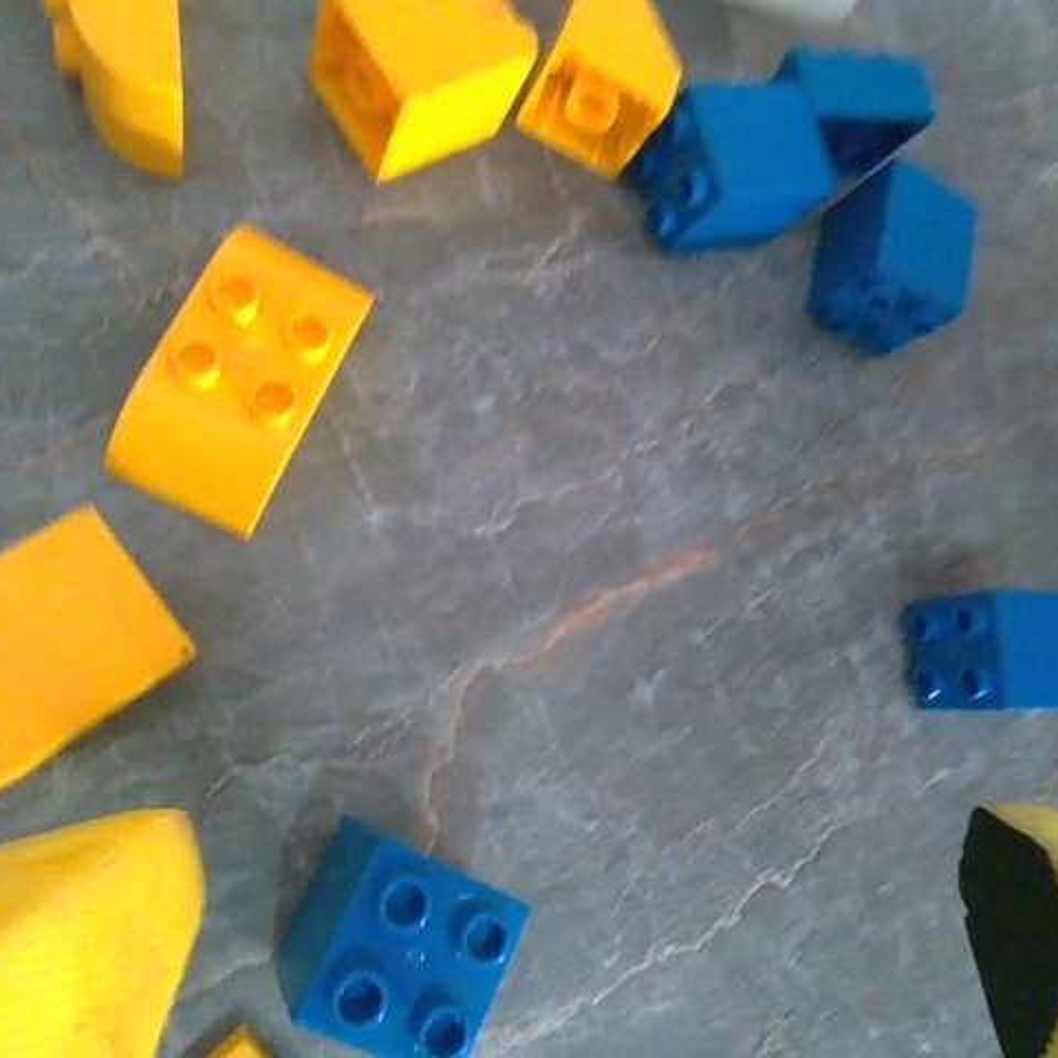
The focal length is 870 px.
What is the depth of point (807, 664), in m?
0.239
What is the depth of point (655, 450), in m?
0.232
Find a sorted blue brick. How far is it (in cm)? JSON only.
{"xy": [869, 100], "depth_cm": 24.4}
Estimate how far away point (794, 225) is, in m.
0.266
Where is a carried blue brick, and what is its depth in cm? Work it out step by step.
Pixel: (893, 263)
Opposite edges: (876, 353), (914, 163)
Apparent span = √((914 − 876)² + (353 − 163)²) = 194 px
Actual span ≈ 5.4 cm
Depth = focal length × actual span / apparent span = 870 × 5.4 / 194 = 24.2 cm
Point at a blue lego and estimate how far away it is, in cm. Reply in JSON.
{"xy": [393, 957], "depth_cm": 14.6}
